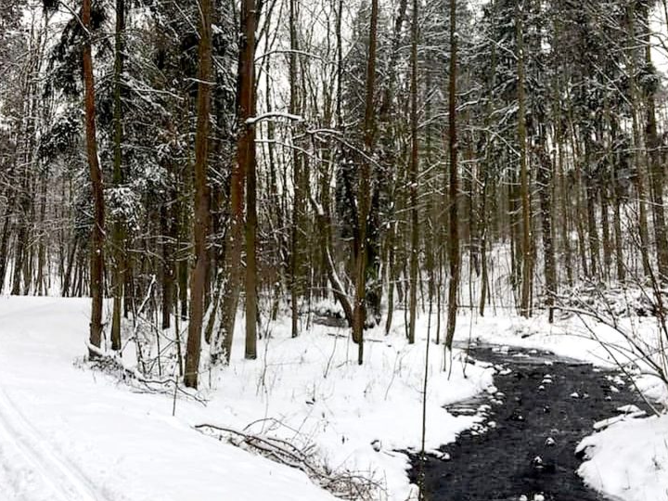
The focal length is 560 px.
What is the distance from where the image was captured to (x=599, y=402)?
37.9ft

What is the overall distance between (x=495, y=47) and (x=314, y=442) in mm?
20222

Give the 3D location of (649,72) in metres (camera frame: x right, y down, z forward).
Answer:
(11.17, -6.32, 20.82)

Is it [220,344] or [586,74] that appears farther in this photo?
[586,74]

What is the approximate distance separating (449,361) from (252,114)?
7814 mm

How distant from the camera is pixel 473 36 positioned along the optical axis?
25.2 m

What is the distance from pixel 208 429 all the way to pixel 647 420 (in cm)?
633

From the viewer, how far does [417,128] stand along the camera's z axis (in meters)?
15.4

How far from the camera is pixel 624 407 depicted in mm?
10472

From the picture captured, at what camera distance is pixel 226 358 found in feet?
39.6

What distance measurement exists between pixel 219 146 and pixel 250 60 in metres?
5.35

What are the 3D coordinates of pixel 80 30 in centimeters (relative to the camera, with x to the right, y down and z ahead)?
(-560, -487, 1195)

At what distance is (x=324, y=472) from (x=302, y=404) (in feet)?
12.9

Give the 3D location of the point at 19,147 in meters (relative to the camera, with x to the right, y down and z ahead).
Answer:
(-15.57, -5.14, 26.64)

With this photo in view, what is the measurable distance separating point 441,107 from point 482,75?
16.4 ft

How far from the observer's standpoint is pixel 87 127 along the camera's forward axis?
1140 cm

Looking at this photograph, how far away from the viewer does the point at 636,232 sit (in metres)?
8.59

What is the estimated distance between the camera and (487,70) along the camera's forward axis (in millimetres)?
26370

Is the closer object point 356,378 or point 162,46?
point 356,378

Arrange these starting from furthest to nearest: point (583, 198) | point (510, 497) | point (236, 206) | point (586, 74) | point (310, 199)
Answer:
point (583, 198) > point (586, 74) > point (310, 199) > point (236, 206) > point (510, 497)

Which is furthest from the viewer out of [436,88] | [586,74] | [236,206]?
[586,74]

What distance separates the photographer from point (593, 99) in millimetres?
26925

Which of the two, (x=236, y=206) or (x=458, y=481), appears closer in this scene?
(x=458, y=481)
